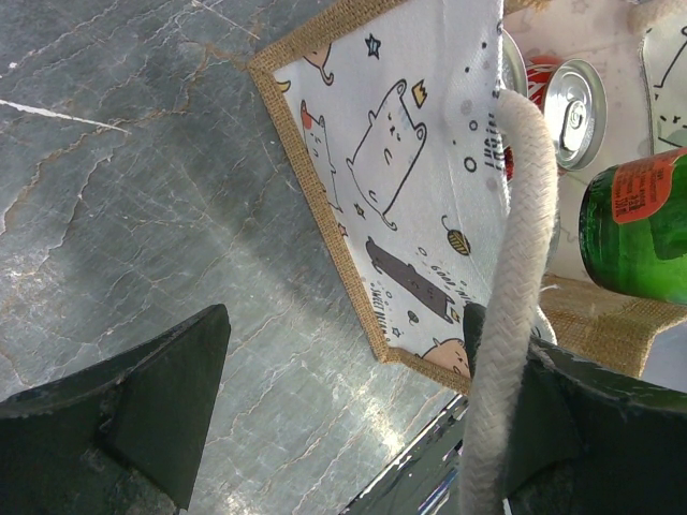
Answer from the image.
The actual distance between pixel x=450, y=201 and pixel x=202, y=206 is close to 14 cm.
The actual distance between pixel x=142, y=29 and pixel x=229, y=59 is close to 4 cm.
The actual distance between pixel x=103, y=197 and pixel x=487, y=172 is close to 18 cm.
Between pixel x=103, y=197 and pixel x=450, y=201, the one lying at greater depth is pixel x=103, y=197.
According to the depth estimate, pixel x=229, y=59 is 23 cm from the camera.
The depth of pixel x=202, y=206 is 23 cm.
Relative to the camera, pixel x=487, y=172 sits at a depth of 13 cm.
